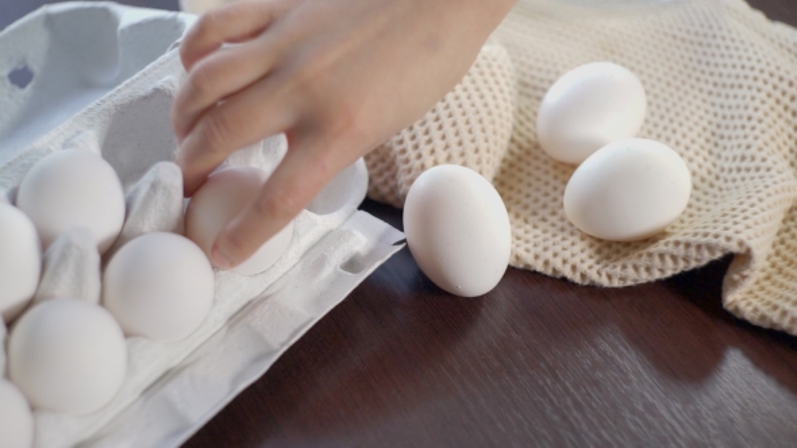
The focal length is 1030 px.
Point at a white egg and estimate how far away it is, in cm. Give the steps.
Pixel: (458, 230)
Opposite edges: (435, 166), (481, 294)
Apparent size = √((481 - 435)² + (294 - 166)²) = 136 px
Real size ≈ 5.5 cm
Depth = focal length · real size / apparent size = 1030 · 5.5 / 136 = 41.7 cm
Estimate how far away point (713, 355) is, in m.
0.418
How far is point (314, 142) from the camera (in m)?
0.374
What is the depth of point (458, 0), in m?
0.410
